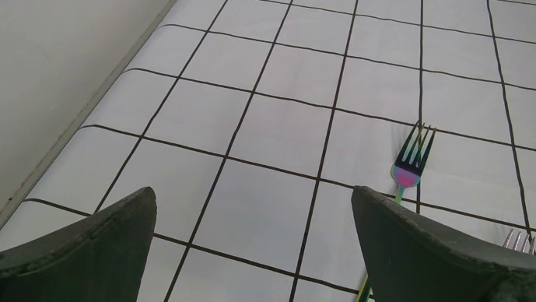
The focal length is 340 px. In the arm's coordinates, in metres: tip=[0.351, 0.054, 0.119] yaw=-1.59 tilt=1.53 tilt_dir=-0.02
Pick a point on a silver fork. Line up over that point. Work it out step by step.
Silver fork: at (529, 240)
Where the gripper would land: (256, 273)
Error right in the picture: about 0.205 m
Error up in the picture: about 0.023 m
Picture right, in the arm's axes = (cos(yaw), sin(yaw)) = (cos(-1.59), sin(-1.59)) = (-0.019, -1.000)
Picture up, in the arm's axes = (-sin(yaw), cos(yaw)) = (1.000, -0.019)
Move = error right * picture right + error up * picture up = 0.205 * (-0.019, -1.000) + 0.023 * (1.000, -0.019) = (0.019, -0.205) m
Target = tip + move = (0.351, 0.054) + (0.019, -0.205) = (0.370, -0.151) m
Length of the move = sqrt(0.019^2 + (-0.205)^2) = 0.206 m
Already lined up (within 0.02 m)? 0.206 >= 0.02, so no
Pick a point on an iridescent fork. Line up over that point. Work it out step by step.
Iridescent fork: at (415, 152)
Where the gripper would land: (256, 273)
Error right in the picture: about 0.139 m
Error up in the picture: about 0.103 m
Picture right, in the arm's axes = (cos(yaw), sin(yaw)) = (cos(-1.59), sin(-1.59)) = (-0.019, -1.000)
Picture up, in the arm's axes = (-sin(yaw), cos(yaw)) = (1.000, -0.019)
Move = error right * picture right + error up * picture up = 0.139 * (-0.019, -1.000) + 0.103 * (1.000, -0.019) = (0.100, -0.141) m
Target = tip + move = (0.351, 0.054) + (0.100, -0.141) = (0.451, -0.087) m
Length of the move = sqrt(0.100^2 + (-0.141)^2) = 0.173 m
Already lined up (within 0.02 m)? 0.173 >= 0.02, so no
